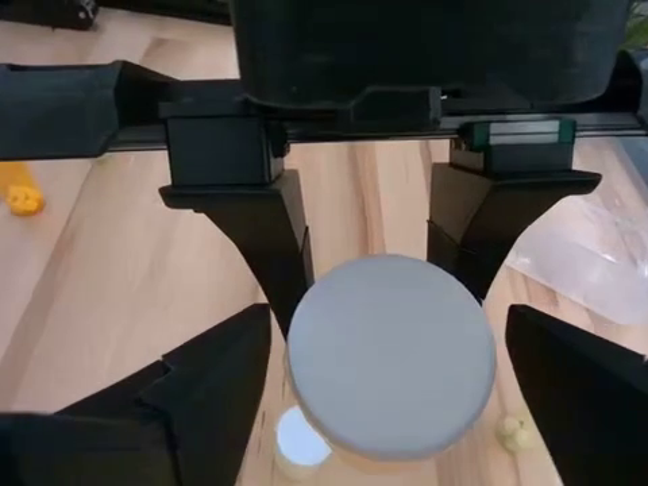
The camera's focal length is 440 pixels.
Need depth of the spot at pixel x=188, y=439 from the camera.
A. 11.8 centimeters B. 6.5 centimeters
B
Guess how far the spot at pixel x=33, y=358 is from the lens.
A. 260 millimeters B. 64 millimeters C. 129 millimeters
A
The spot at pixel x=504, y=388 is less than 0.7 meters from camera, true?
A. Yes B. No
A
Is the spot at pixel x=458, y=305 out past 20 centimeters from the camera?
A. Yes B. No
B
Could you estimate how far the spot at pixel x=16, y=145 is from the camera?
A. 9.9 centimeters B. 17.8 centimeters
A
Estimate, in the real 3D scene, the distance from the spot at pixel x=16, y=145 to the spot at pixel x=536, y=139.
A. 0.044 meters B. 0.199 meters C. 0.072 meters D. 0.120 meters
D
